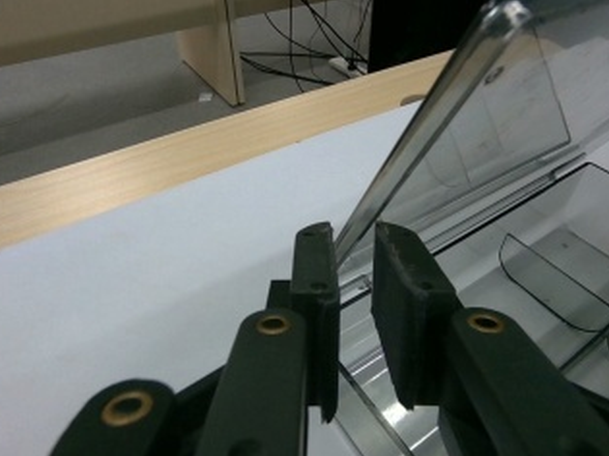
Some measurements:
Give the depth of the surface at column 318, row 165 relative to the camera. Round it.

about 0.30 m

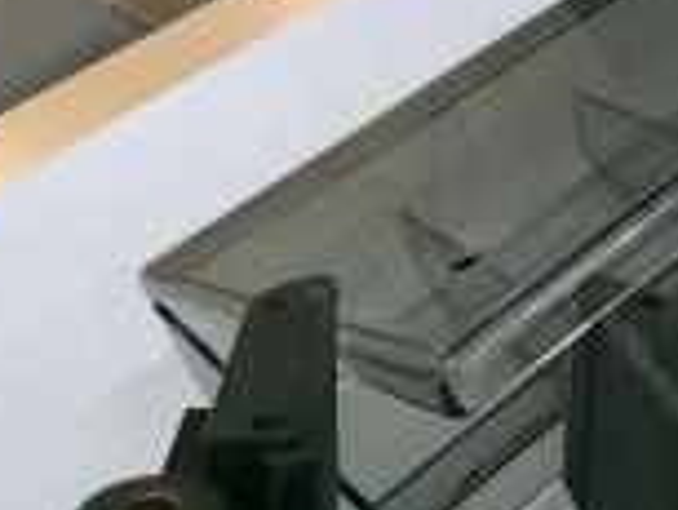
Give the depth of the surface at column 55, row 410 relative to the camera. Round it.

about 0.25 m

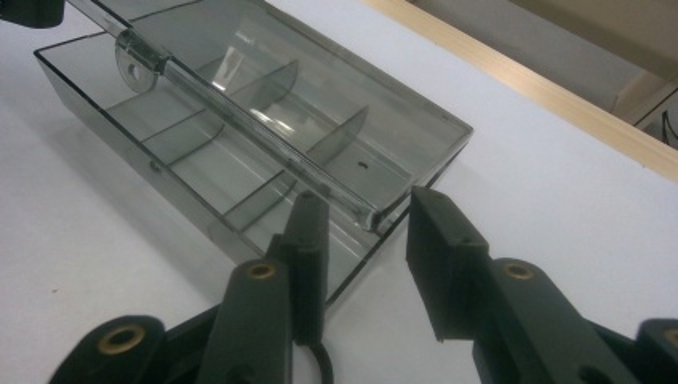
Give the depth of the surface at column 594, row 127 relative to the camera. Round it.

about 0.34 m

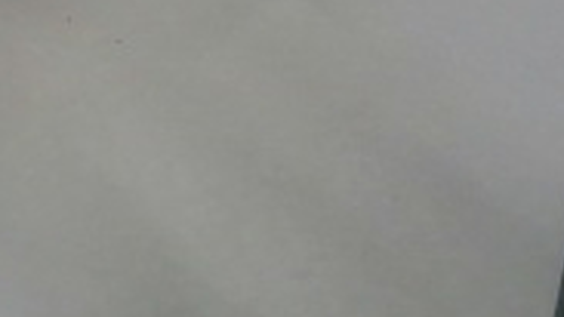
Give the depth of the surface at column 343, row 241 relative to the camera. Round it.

about 0.19 m

